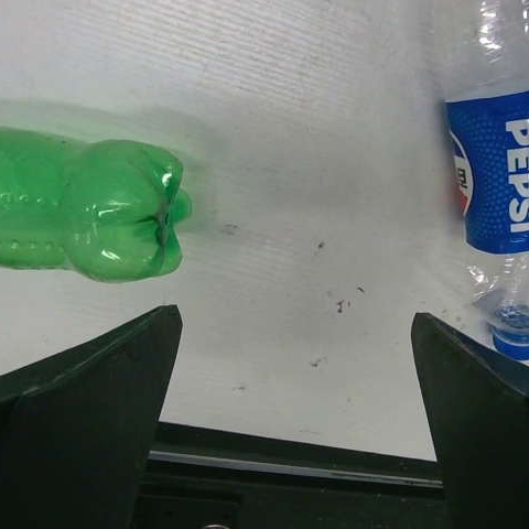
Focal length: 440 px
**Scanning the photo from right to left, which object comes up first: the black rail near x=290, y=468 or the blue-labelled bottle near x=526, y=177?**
the blue-labelled bottle

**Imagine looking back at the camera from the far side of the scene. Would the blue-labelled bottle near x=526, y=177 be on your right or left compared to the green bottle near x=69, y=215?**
left

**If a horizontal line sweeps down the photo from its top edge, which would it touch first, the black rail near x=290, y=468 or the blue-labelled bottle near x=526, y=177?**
the blue-labelled bottle

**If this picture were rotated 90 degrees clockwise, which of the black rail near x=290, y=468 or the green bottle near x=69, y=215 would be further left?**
the black rail

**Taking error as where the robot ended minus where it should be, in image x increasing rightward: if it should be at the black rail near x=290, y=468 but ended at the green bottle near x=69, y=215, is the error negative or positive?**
negative

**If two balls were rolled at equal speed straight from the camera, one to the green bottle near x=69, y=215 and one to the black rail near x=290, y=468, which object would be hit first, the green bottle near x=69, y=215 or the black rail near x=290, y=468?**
the green bottle

